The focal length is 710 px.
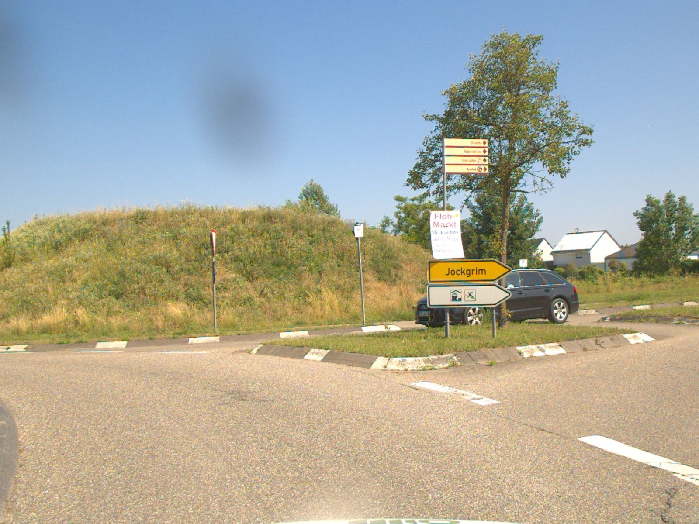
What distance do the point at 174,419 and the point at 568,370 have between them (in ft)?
18.1

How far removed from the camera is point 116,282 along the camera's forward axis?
88.6 ft

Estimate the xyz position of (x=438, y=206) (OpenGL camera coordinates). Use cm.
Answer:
(699, 414, -5504)

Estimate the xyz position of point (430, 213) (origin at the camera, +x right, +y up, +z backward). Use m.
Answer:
(5.95, 3.42, -51.68)

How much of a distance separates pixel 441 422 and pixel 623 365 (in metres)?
4.52

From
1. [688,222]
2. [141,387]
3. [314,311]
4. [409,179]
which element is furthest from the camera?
[688,222]

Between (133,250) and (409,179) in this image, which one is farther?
(133,250)

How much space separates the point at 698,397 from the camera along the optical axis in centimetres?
771

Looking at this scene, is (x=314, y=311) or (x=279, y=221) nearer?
(x=314, y=311)

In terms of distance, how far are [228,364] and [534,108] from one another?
7.64 meters

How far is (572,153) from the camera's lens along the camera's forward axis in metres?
13.0

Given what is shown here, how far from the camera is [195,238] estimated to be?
29.2 m

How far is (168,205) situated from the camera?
3155cm

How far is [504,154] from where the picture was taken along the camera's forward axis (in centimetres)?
1440

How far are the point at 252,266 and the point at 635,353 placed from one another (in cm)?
1877

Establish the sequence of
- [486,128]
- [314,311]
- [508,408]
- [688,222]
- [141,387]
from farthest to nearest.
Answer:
[688,222], [314,311], [486,128], [141,387], [508,408]

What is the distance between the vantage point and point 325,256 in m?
29.2

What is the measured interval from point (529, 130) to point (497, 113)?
95 centimetres

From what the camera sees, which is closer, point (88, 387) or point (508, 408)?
point (508, 408)

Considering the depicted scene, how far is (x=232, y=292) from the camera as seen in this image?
26150mm

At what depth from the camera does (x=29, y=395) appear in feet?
27.8

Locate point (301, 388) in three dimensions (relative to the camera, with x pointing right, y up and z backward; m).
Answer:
(-0.59, -1.47, -8.61)

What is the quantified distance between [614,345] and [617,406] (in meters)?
5.50
